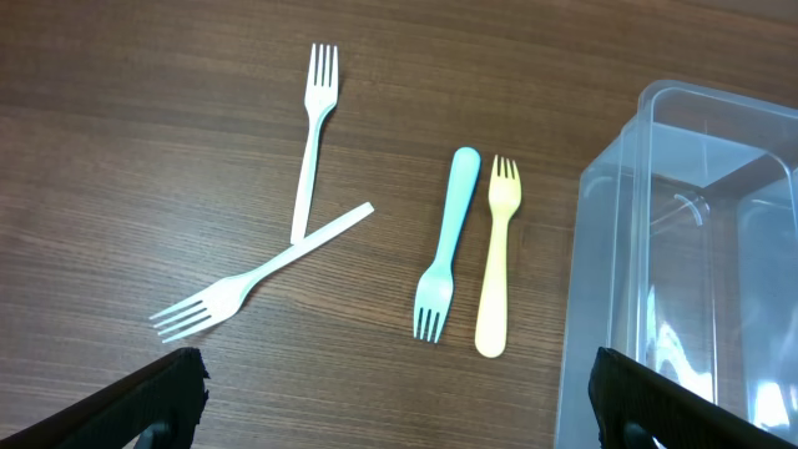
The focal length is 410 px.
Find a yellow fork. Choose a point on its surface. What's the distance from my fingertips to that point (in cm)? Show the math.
Where the fingertips would meet: pixel (395, 368), depth ≈ 9.5 cm
Yellow fork: pixel (505, 180), depth ≈ 32.4 cm
Forward = object depth - fingertip depth = 32.4 - 9.5 = 22.9 cm
Right of the fingertips ≈ 8.6 cm
Down from the fingertips ≈ -7.0 cm
Total distance = √(forward² + right² + down²) = √(22.9² + 8.6² + (-7.0)²) = 25.4 cm
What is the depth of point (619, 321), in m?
0.22
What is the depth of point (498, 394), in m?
0.28
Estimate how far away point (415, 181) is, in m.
0.33
